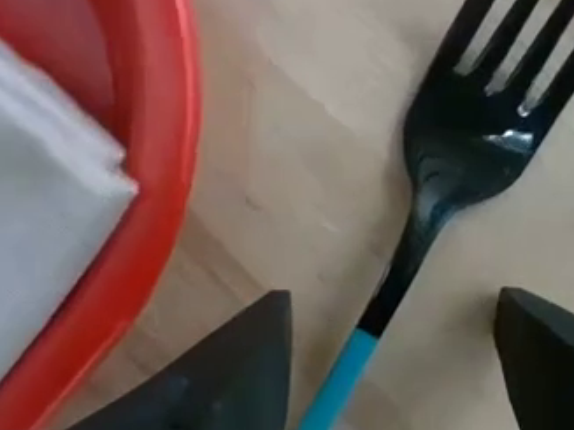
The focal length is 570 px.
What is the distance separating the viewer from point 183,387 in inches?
2.69

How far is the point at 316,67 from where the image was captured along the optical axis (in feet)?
0.36

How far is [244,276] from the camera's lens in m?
0.11

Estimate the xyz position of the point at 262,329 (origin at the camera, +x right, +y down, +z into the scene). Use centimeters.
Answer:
(-0.3, 1.7, 8.6)

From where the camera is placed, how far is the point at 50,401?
0.10 meters

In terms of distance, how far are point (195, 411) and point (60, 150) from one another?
48 mm

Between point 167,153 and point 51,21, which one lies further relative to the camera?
point 51,21

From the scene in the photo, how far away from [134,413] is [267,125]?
6.3 cm

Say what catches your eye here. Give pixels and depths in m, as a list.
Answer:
- fork (480,151): 0.103 m

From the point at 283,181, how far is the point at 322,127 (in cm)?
1.3

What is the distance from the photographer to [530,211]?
0.10 meters

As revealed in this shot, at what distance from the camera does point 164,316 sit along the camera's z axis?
11.5cm

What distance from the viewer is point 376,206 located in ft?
0.36

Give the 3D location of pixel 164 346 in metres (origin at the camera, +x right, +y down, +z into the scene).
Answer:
(-0.024, 0.026, 0.116)

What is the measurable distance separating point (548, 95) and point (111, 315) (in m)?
0.09

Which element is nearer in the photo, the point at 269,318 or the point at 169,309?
the point at 269,318

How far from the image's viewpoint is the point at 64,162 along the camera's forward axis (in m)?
0.09
